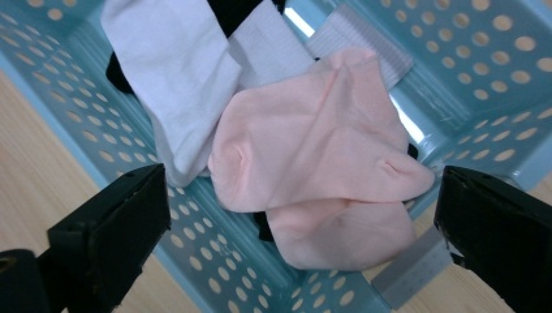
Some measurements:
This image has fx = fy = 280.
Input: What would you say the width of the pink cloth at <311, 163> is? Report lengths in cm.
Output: 12.1cm.
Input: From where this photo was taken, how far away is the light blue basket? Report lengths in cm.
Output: 19.1cm.
